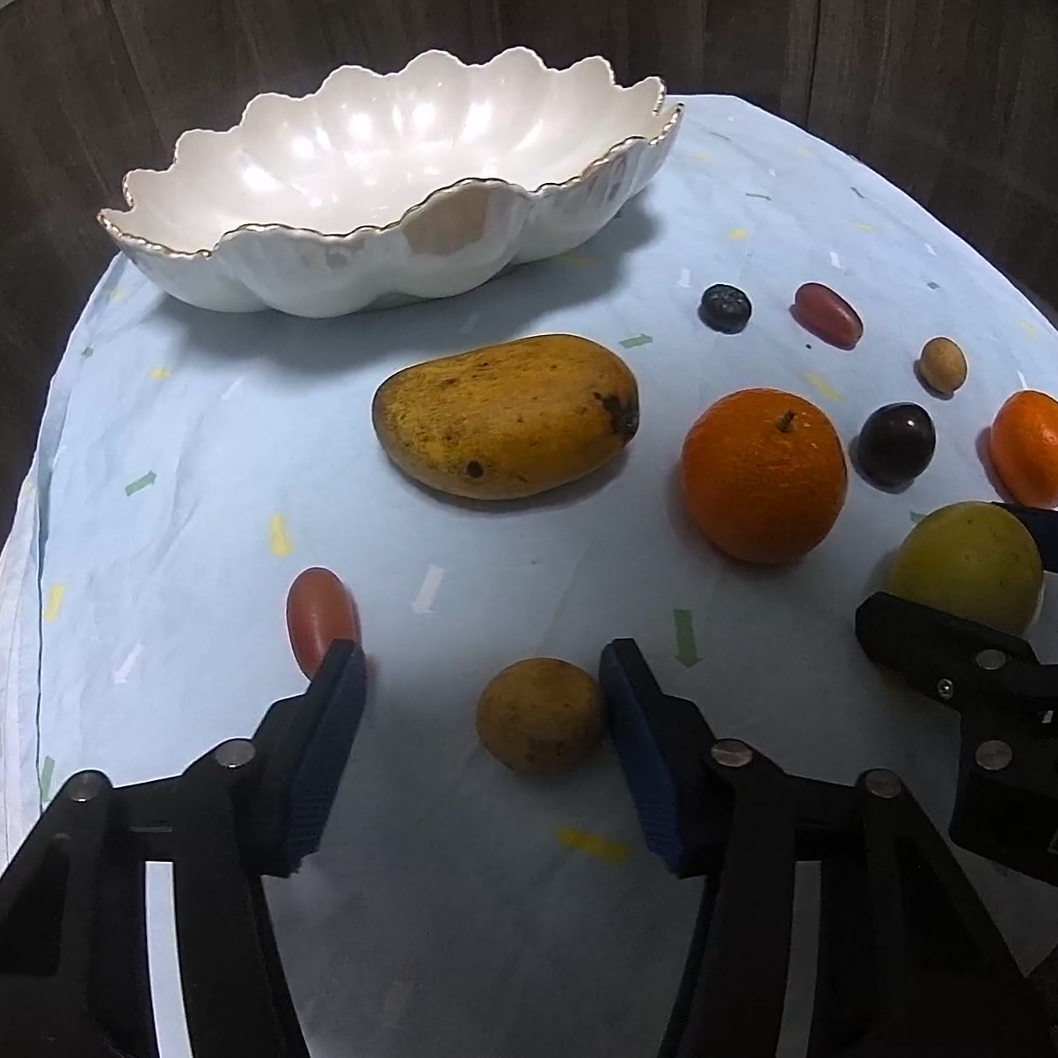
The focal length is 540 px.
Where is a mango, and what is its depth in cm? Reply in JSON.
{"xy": [520, 417], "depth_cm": 13.1}
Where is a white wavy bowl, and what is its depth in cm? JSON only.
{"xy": [378, 190], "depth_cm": 27.5}
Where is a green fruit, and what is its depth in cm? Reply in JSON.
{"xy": [939, 567], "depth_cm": 9.4}
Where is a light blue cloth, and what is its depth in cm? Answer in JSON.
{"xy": [470, 908], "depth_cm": 9.6}
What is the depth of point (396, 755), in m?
0.118
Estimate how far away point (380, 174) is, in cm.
28.6
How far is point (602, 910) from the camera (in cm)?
9.3
